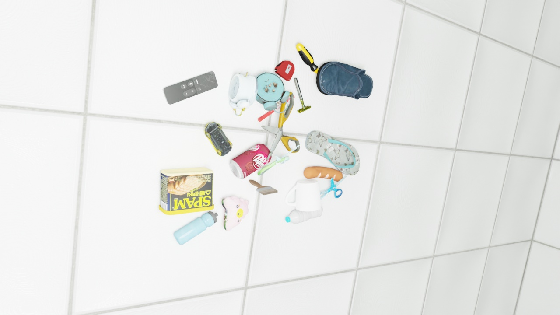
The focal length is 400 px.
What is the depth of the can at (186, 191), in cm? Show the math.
Edges: (160, 190), (213, 190)
True size ≈ 13.9 cm
Size in pixels = 213 − 160 = 53 px
Distance from the camera = focal length × true size / size in pixels = 400 × 13.9 / 53 = 104.9 cm
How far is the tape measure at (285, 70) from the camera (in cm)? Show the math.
Edges: (276, 66), (291, 77)
True size ≈ 5.7 cm
Size in pixels = √((291 − 276)² + (77 − 66)²) = 19 px
Distance from the camera = focal length × true size / size in pixels = 400 × 5.7 / 19 = 120.0 cm
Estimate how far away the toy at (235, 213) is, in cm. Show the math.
Edges: (231, 196), (231, 229)
True size ≈ 9.7 cm
Size in pixels = 229 − 196 = 33 px
Distance from the camera = focal length × true size / size in pixels = 400 × 9.7 / 33 = 117.6 cm
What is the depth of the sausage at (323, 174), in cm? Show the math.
Edges: (303, 171), (342, 175)
True size ≈ 13.2 cm
Size in pixels = √((342 − 303)² + (175 − 171)²) = 39 px
Distance from the camera = focal length × true size / size in pixels = 400 × 13.2 / 39 = 135.4 cm
